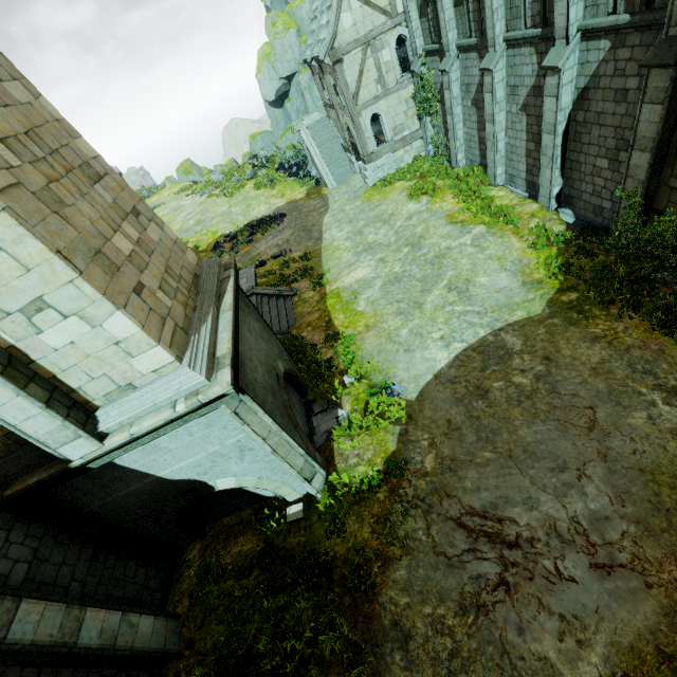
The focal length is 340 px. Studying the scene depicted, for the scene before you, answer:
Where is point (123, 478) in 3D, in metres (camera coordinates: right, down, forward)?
(-4.55, 2.96, 7.15)

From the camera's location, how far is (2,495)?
6.19 meters

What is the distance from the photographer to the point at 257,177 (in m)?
33.7

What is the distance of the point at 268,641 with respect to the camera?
274 inches

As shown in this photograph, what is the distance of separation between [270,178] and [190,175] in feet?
79.6

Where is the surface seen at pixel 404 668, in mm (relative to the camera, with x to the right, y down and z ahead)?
(1250, 6228, 6398)

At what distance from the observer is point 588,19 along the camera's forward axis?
32.2 feet

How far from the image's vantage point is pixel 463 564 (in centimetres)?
709

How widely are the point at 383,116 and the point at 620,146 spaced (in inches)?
563

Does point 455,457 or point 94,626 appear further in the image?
point 455,457

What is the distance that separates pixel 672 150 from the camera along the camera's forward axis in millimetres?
9086

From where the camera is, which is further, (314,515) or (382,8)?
(382,8)

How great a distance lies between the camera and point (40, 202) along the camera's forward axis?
16.1 ft

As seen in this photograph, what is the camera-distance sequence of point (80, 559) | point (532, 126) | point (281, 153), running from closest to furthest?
point (80, 559) → point (532, 126) → point (281, 153)

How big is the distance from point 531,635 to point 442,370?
618cm

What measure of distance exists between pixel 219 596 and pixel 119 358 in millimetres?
6062

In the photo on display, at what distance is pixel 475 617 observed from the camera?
649cm

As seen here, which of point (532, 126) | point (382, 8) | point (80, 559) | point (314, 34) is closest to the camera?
point (80, 559)

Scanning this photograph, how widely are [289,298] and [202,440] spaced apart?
1088 centimetres

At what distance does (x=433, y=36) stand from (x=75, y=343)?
21.6 meters

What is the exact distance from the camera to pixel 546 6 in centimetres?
1084

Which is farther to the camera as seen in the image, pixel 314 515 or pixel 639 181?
pixel 639 181

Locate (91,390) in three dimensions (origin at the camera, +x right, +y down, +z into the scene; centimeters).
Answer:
(-432, 91, 591)
